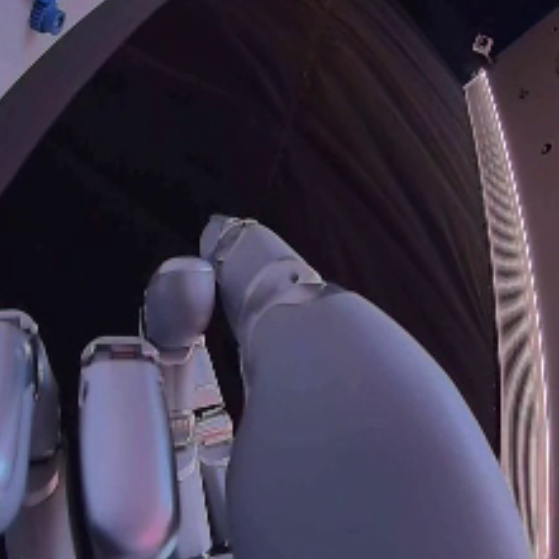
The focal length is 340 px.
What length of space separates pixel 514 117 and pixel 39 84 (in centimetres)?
291.1

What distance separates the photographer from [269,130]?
0.933 metres

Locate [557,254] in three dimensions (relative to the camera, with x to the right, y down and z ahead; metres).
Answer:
(1.499, -0.170, 1.503)

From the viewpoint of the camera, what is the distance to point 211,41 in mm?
907

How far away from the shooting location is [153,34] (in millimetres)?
796

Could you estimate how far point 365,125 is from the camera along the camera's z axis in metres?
1.259

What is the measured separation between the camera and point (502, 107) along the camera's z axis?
235.4 cm

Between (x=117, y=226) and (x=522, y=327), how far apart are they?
1.801 metres

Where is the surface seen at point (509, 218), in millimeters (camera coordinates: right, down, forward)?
(1409, -346, 1837)

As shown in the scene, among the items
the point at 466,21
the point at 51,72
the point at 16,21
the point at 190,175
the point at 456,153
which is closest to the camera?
the point at 16,21

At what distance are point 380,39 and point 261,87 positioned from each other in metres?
1.119

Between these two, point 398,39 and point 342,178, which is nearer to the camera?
point 342,178

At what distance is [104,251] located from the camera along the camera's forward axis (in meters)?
0.588

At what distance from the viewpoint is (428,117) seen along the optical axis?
175.0cm

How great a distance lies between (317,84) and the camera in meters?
1.146

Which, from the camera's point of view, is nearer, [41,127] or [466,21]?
[41,127]

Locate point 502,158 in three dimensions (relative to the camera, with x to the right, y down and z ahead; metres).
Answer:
(1.569, -0.742, 2.112)

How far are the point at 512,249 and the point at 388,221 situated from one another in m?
1.126

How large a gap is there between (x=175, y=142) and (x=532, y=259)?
190.0cm

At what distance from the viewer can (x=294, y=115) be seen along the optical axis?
1018mm

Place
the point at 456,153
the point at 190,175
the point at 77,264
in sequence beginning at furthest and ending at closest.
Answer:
the point at 456,153, the point at 190,175, the point at 77,264

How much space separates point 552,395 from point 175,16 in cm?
189.3

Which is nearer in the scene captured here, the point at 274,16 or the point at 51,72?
the point at 51,72
